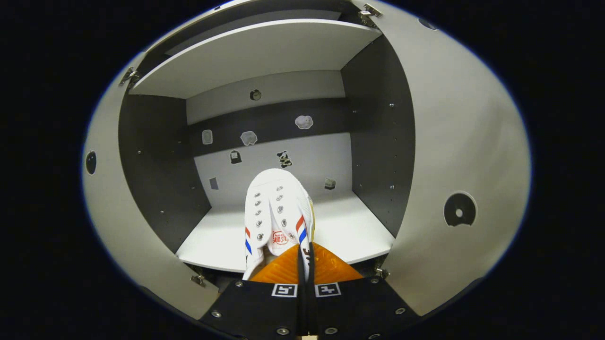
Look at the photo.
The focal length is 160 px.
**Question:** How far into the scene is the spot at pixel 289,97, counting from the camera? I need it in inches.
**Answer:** 14.5 inches

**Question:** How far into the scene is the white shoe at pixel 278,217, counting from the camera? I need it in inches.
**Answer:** 6.0 inches

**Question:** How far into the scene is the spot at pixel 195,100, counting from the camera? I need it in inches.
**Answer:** 12.8 inches

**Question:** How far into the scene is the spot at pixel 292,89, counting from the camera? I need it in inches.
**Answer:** 14.2 inches

